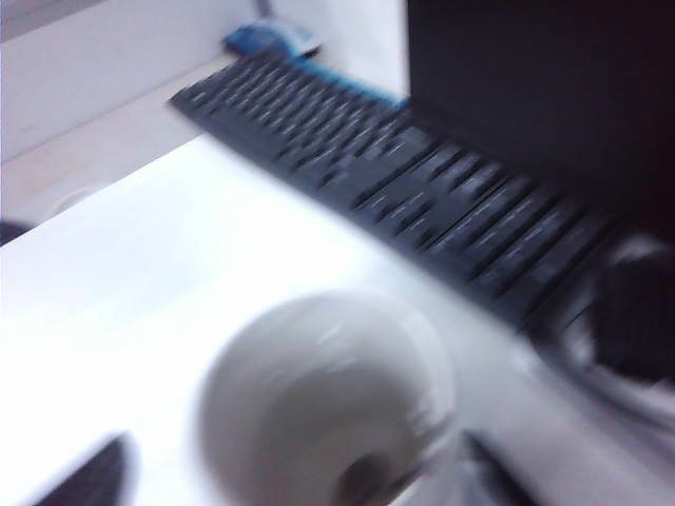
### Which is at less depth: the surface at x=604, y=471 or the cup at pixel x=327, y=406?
The cup at pixel x=327, y=406

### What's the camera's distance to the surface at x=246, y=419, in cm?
17.5 cm

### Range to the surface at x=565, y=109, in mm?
220 mm

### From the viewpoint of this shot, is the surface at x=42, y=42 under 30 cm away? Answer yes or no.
No

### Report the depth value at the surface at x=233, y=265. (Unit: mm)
368 mm

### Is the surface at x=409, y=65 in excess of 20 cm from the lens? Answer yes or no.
Yes

